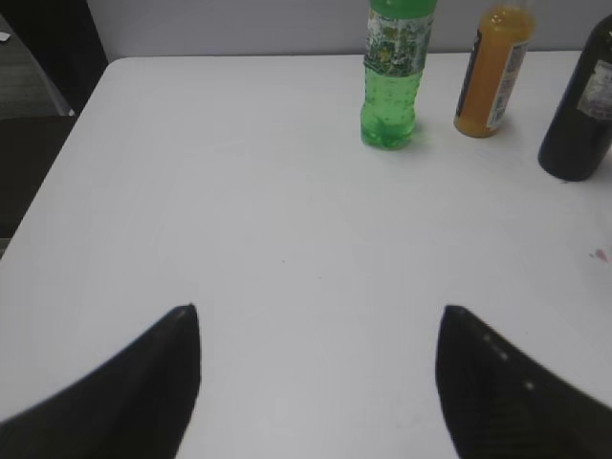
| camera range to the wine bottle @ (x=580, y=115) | 38.9 cm |
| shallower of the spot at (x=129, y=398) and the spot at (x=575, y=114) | the spot at (x=129, y=398) |
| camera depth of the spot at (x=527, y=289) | 36.5 cm |
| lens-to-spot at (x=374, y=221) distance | 41.5 cm |
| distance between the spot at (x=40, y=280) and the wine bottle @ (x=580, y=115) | 45.7 cm |
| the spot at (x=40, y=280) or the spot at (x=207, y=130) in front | the spot at (x=40, y=280) |
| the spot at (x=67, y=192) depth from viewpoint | 44.4 cm |
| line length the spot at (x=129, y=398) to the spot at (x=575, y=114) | 41.7 cm |
